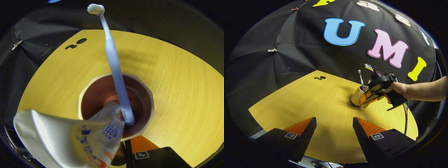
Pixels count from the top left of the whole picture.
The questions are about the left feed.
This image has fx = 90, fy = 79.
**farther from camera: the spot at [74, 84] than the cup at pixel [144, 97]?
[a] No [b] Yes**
[b] Yes

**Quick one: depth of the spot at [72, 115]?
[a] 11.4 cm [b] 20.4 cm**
[b] 20.4 cm

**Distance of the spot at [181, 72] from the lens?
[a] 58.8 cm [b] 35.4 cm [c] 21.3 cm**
[c] 21.3 cm

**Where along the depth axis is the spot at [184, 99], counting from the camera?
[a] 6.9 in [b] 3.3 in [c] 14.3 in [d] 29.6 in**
[a] 6.9 in

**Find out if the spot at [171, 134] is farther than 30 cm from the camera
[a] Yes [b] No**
[b] No

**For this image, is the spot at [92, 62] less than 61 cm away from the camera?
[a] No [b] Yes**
[b] Yes

